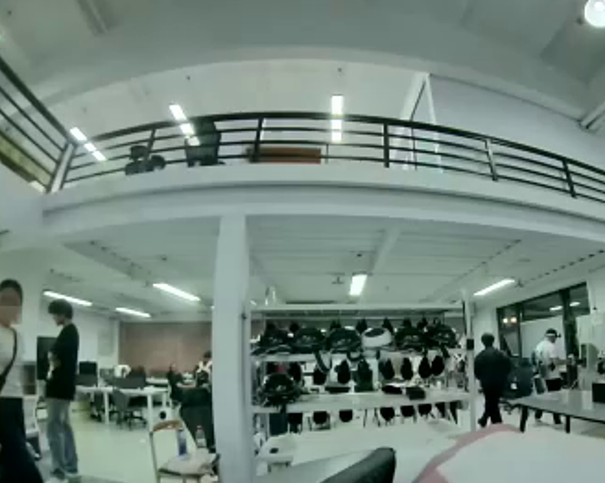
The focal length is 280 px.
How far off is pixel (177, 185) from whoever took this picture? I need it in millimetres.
The camera is separated from pixel (177, 185) by 2711 millimetres.
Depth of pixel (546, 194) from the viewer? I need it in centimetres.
Pixel (546, 194) appears at a camera distance of 234.1 centimetres.
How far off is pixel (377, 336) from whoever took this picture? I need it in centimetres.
Relative to the camera, pixel (377, 336) sits at a depth of 221.5 centimetres.
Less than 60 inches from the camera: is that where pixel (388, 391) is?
No.
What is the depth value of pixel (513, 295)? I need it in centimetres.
In this image, the depth of pixel (513, 295) is roughly 507.8 centimetres.
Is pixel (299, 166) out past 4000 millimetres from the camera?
No.
